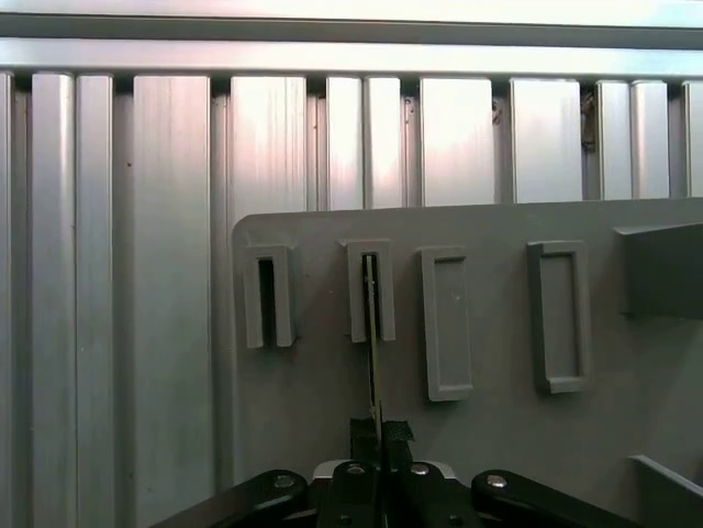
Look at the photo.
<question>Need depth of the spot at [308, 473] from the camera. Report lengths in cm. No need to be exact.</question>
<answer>17 centimetres</answer>
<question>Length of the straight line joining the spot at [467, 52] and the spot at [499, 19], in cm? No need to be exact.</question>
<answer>2 centimetres</answer>
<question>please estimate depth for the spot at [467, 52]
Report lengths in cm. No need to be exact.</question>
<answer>19 centimetres</answer>
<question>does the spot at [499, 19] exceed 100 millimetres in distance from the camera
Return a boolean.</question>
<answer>true</answer>
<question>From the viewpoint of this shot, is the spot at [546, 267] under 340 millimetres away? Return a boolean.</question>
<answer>true</answer>
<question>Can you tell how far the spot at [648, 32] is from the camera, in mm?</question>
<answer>189 millimetres</answer>
